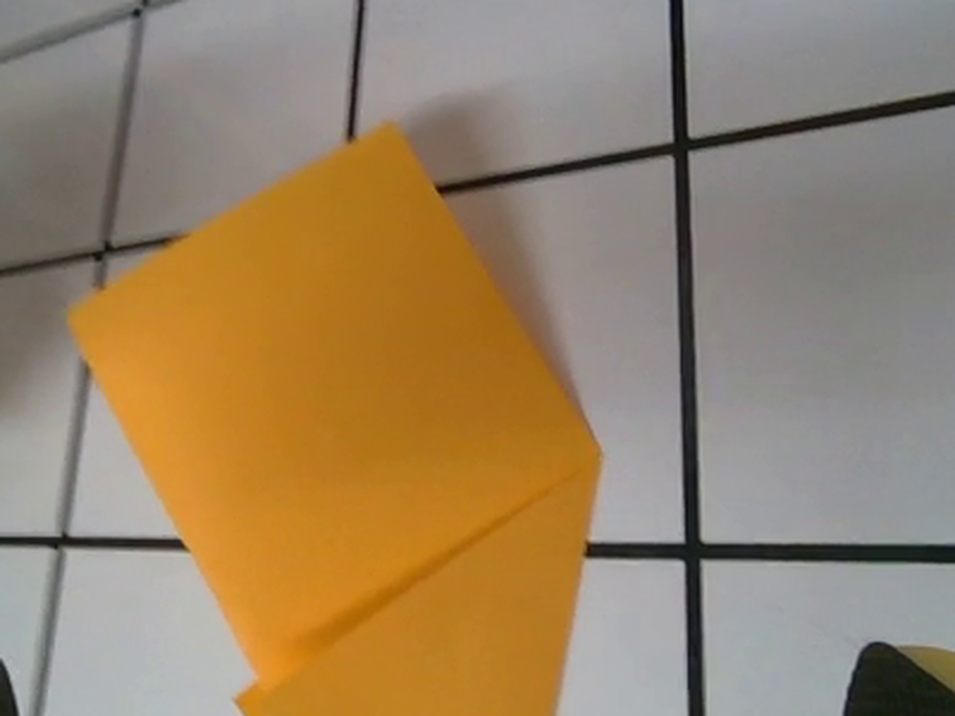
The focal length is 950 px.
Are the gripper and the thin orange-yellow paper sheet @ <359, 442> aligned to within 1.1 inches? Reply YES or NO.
NO

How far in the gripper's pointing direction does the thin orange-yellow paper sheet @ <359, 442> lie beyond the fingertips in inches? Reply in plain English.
Along where the gripper points, the separation between its tips and the thin orange-yellow paper sheet @ <359, 442> is 5.0 inches.

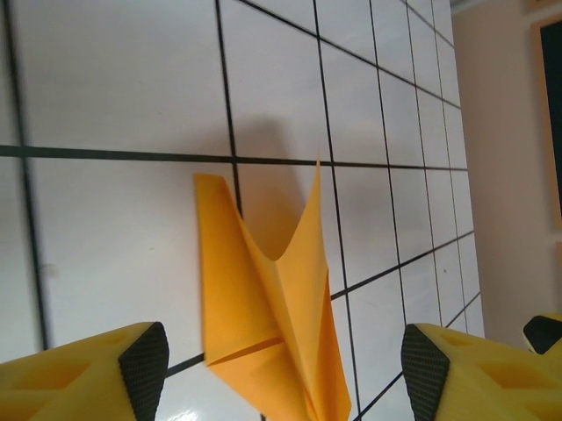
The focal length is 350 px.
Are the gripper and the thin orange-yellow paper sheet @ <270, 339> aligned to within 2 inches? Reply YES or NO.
NO

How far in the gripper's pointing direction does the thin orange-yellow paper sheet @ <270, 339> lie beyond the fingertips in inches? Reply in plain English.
Along where the gripper points, the separation between its tips and the thin orange-yellow paper sheet @ <270, 339> is 3.3 inches.

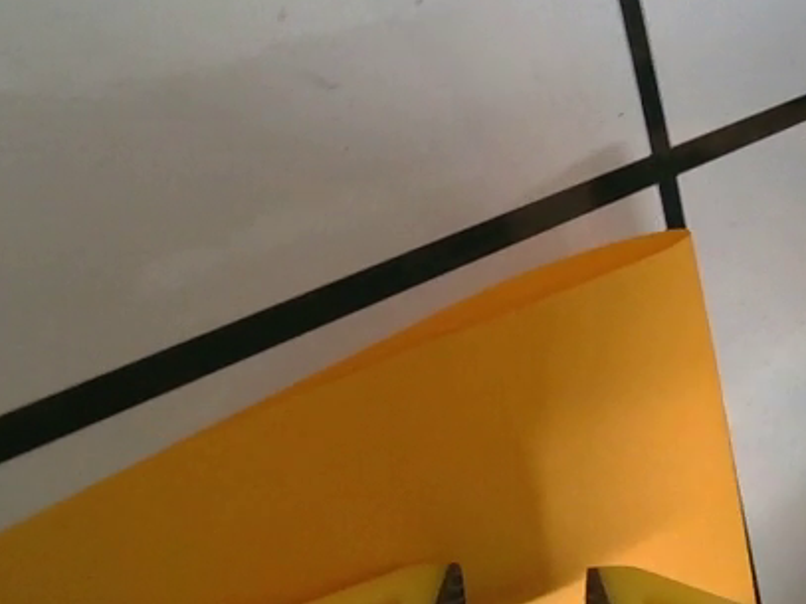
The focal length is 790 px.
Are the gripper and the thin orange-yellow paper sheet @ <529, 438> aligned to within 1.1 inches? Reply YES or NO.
YES

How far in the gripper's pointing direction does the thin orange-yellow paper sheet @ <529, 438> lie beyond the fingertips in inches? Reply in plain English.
Along where the gripper points, the separation between its tips and the thin orange-yellow paper sheet @ <529, 438> is 0.4 inches.

